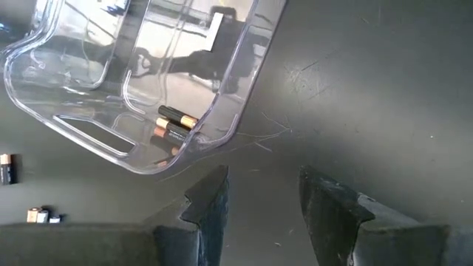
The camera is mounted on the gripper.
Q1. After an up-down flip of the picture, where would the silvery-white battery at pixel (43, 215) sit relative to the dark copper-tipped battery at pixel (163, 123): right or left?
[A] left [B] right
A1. A

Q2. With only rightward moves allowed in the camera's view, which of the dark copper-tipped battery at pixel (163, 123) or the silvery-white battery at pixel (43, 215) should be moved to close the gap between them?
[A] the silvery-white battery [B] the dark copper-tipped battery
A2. A

